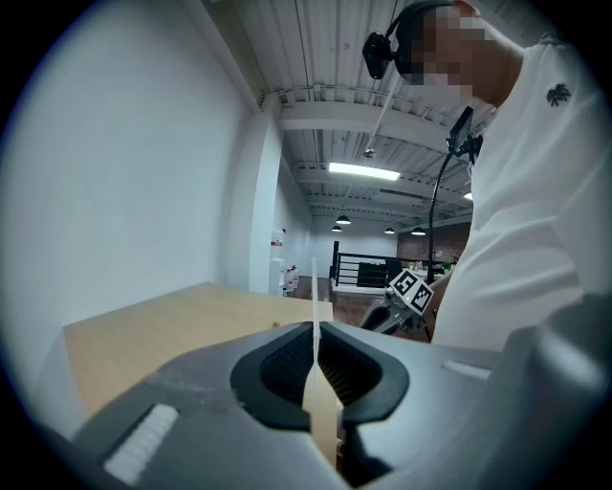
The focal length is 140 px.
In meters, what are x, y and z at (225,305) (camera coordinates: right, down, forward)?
(-0.443, 0.311, 0.678)

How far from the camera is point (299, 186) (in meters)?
3.526

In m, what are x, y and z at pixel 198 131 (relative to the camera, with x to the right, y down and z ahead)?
(-0.767, -0.811, 0.698)

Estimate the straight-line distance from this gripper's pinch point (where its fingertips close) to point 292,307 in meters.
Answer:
0.731

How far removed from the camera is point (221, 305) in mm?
669

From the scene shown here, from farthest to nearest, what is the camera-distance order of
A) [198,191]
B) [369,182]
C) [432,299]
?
[369,182]
[198,191]
[432,299]

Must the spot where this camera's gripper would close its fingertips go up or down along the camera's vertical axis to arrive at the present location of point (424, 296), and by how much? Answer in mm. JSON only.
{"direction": "down", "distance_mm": 54}

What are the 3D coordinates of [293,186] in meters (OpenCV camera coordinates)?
(-0.352, -1.418, 3.171)

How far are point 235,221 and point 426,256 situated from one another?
17.246ft

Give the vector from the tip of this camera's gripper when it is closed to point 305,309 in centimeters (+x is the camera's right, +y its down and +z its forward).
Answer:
(-2.4, 29.0, 65.1)

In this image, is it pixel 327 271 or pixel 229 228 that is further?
pixel 327 271

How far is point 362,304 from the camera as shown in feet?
8.321

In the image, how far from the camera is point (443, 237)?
339.0cm

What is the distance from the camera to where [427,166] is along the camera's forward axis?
2.050 metres

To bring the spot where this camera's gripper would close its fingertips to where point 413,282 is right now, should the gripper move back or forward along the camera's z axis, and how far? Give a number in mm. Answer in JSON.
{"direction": "forward", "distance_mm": 164}

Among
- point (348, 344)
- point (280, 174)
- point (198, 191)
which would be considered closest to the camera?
point (348, 344)

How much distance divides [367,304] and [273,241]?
2060mm

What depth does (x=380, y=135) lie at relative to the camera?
1.704m

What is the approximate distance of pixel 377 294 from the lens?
10.041 feet

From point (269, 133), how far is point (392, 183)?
2726mm

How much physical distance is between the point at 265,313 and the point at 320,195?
4.043 m

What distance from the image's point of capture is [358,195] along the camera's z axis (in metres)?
4.037

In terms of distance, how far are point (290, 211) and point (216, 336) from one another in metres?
3.011

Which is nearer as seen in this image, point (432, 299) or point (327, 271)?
point (432, 299)

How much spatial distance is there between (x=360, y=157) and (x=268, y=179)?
76.10 inches

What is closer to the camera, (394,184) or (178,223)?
(178,223)

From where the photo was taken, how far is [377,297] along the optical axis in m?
2.927
